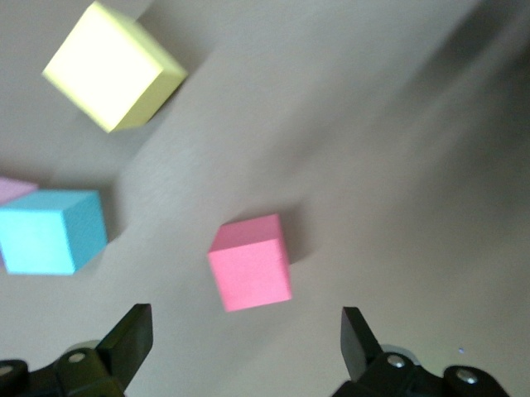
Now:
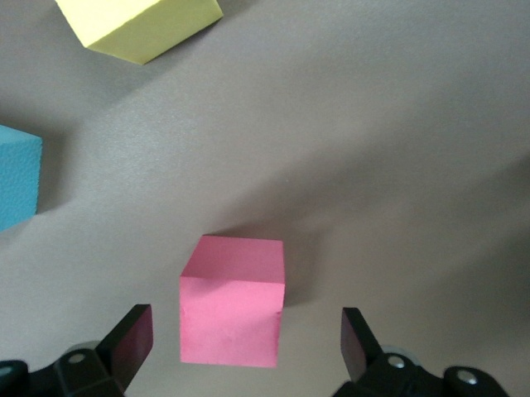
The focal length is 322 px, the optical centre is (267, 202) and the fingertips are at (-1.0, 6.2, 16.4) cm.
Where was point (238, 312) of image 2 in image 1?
[253, 266]
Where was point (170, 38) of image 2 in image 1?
[157, 103]
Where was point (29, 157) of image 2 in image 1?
[93, 206]
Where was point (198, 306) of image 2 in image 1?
[225, 270]
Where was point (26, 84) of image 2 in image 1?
[77, 161]
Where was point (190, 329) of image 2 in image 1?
[224, 287]
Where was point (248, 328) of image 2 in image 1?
[263, 276]
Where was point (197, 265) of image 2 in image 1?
[219, 244]
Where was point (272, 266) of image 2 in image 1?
[270, 230]
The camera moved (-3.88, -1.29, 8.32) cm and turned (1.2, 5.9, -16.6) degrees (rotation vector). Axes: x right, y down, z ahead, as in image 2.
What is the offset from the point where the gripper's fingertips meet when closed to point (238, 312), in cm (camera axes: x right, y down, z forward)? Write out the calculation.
Same point in image 1: (253, 266)
Lens distortion: small
Without the rotation = (253, 266) rotated by (-1.2, -5.9, 16.6) degrees = (201, 262)
Parallax in y = 262 − 312 = -50 px
Pixels from centre = 262 − 202 = 60 px
Depth = (focal length × move down − pixels from centre × move ahead) ÷ parallax = (322 × (-1.29) − 60 × 8.32) ÷ (-50) = (-415.38 − 499.2) ÷ (-50) = -914.58 ÷ (-50) = 18.3 cm
Right of the camera = (x − centre x) × depth ÷ focal length = (238 − 267) × 18.3 ÷ 322 = -1.6 cm
Down from the camera = (y − centre y) × depth ÷ focal length = (312 − 202) × 18.3 ÷ 322 = 6.3 cm
From the fingertips = (right, down, depth) − fingertips = (-1.6, 6.3, 18.3) − (-1.0, 6.2, 16.4) = (-0.6, 0.1, 1.9) cm
Is that point where the fingertips would close? no
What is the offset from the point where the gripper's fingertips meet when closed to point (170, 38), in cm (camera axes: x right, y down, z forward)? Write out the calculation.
Same point in image 1: (157, 103)
Lens distortion: small
Without the rotation = (157, 103) rotated by (-1.2, -5.9, 16.6) degrees = (153, 74)
Parallax in y = 74 − 38 = 36 px
Pixels from centre = 74 − 202 = -128 px
Depth = (focal length × move down − pixels from centre × move ahead) ÷ parallax = (322 × (-1.29) − (-128) × 8.32) ÷ 36 = (-415.38 − (-1064.96)) ÷ 36 = 649.58 ÷ 36 = 18.0 cm
Right of the camera = (x − centre x) × depth ÷ focal length = (170 − 267) × 18.0 ÷ 322 = -5.4 cm
Down from the camera = (y − centre y) × depth ÷ focal length = (38 − 202) × 18.0 ÷ 322 = -9.2 cm
From the fingertips = (right, down, depth) − fingertips = (-5.4, -9.2, 18.0) − (-1.0, 6.2, 16.4) = (-4.4, -15.4, 1.6) cm
Is that point where the fingertips would close? no
